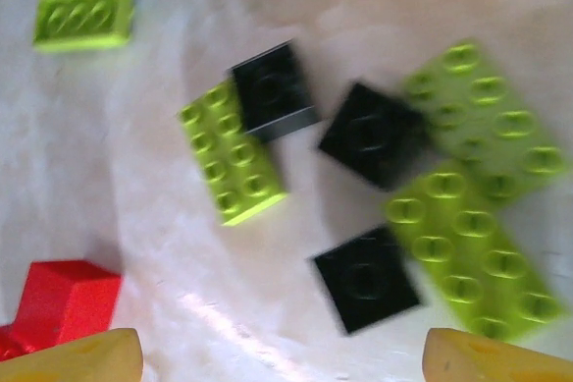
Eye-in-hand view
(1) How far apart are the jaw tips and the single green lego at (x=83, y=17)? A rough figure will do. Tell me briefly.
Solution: 22 centimeters, roughly.
